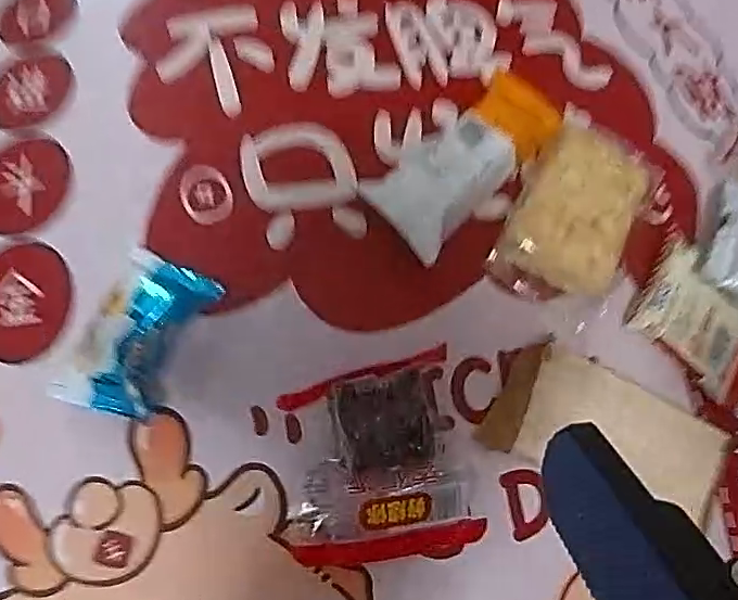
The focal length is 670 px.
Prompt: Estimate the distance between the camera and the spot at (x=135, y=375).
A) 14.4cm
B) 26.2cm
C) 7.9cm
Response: B)

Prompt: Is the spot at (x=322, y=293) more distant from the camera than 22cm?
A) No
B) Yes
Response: B)

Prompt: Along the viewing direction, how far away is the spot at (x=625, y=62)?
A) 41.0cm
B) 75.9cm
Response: A)

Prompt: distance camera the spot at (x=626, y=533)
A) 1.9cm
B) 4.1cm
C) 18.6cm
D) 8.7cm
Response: D)

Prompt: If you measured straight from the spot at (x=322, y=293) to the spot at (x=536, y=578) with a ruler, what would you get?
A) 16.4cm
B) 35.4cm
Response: A)

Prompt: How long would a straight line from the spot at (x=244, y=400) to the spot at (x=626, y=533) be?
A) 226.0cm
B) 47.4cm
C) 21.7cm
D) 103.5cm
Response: C)

